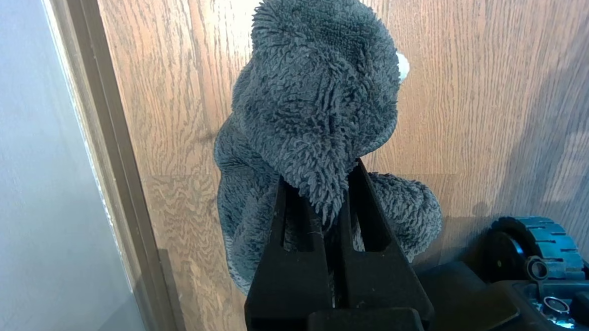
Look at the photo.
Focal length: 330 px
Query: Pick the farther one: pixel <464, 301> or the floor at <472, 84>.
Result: The floor at <472, 84>
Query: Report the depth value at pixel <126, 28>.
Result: 429 mm
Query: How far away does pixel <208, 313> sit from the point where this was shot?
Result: 637 mm
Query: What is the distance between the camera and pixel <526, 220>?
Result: 479 mm
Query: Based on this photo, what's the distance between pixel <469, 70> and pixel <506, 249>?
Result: 266 mm
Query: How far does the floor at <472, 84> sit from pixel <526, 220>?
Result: 217 mm
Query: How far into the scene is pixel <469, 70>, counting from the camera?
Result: 450 mm
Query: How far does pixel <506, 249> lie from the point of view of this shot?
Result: 478 mm
